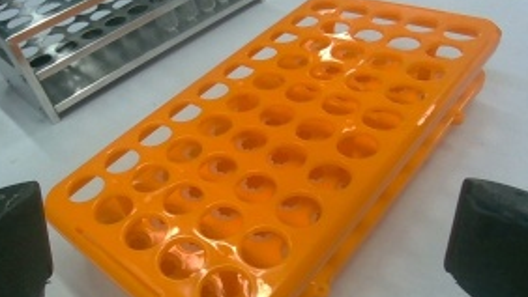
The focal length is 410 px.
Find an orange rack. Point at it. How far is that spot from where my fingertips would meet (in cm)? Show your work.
Where the fingertips would meet: pixel (250, 221), depth: about 11.2 cm
Orange rack: pixel (281, 170), depth: about 17.9 cm
Forward = object depth - fingertip depth = 17.9 - 11.2 = 6.7 cm
Right of the fingertips: about 1.9 cm
Down from the fingertips: about -1.8 cm
Straight-line distance = sqrt(forward^2 + right^2 + down^2) = sqrt(6.7^2 + 1.9^2 + (-1.8)^2) = 7.2 cm
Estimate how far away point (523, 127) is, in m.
0.238
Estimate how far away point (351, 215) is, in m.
0.161
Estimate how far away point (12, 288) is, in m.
0.076
